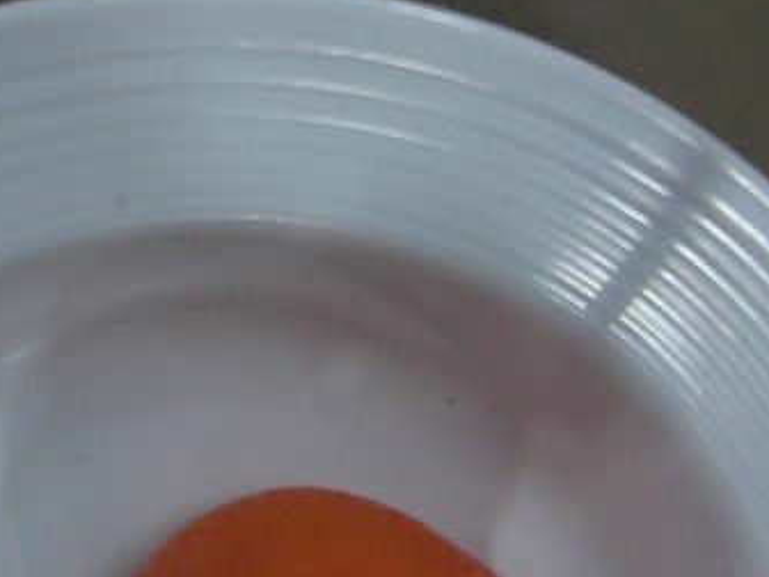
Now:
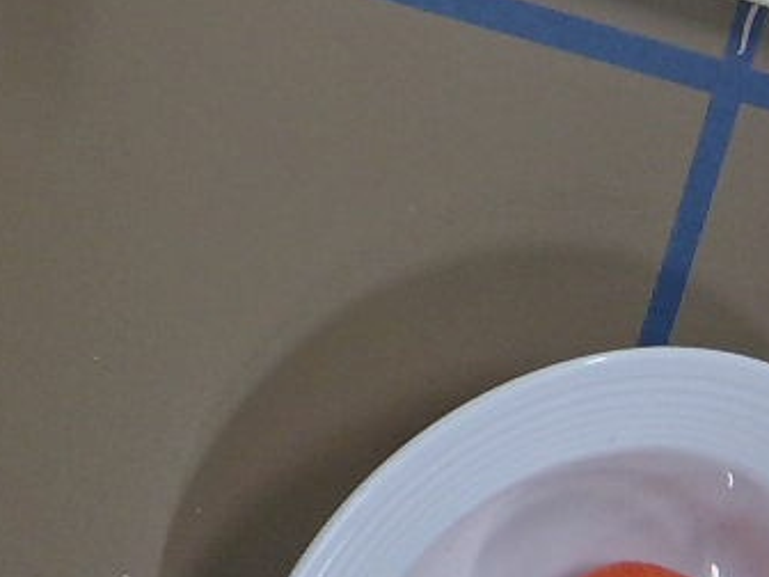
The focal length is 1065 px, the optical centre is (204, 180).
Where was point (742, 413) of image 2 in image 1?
[412, 136]
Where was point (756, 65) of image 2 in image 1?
out of view
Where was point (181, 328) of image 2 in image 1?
out of view
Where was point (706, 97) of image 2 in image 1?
out of view
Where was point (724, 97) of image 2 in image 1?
out of view
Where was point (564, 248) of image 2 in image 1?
out of view
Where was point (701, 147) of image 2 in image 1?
out of view
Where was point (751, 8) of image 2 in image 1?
out of view
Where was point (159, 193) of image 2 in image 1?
out of view
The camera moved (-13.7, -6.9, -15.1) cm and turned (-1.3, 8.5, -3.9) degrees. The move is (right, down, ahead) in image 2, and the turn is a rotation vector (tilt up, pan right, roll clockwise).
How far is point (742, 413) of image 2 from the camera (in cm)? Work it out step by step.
Match in image 1: (412, 136)
Lens distortion: small
Without the rotation = (412, 136) rotated by (1.3, -8.5, 3.9) degrees = (255, 121)
Shift in x = 255 - 742 = -487 px
Pixels from centre = 255 - 204 = 51 px
Depth = (focal length * move right - pixels from centre * move ahead) / shift = (1065 * (-13.7) - 51 * (-15.1)) / (-487) = (-14590.5 - (-770.1)) / (-487) = -13820.4 / (-487) = 28.4 cm
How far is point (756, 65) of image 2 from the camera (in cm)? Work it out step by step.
Match in image 1: out of view, so can't triangulate
Depth ≈ 30.7 cm
